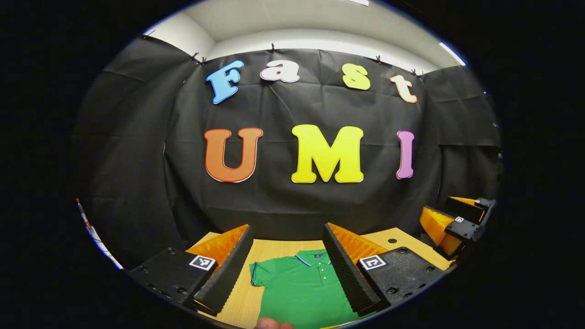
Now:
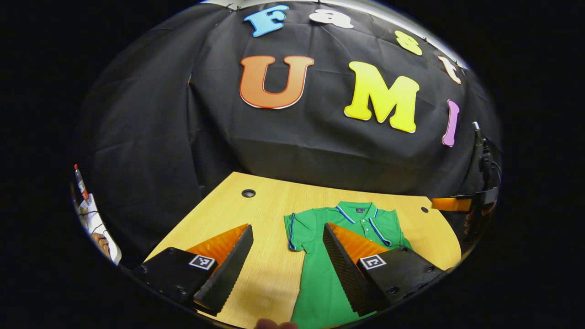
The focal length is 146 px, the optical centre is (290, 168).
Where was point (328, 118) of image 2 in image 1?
[279, 186]
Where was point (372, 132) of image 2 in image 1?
[319, 191]
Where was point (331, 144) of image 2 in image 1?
[284, 207]
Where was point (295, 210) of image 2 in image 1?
[259, 259]
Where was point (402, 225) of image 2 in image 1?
hidden
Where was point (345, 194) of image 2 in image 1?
[305, 244]
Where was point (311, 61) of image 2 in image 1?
[260, 132]
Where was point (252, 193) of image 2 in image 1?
hidden
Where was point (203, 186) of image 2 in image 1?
[186, 241]
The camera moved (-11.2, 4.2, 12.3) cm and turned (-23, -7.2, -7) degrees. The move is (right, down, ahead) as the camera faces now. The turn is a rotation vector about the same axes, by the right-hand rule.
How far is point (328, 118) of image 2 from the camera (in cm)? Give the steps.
In image 1: (279, 186)
Lens distortion: too large to triangulate
Depth by eye ≈ 52.1 cm
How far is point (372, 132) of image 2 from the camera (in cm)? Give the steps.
In image 1: (319, 191)
Lens distortion: too large to triangulate
Depth by eye ≈ 50.7 cm
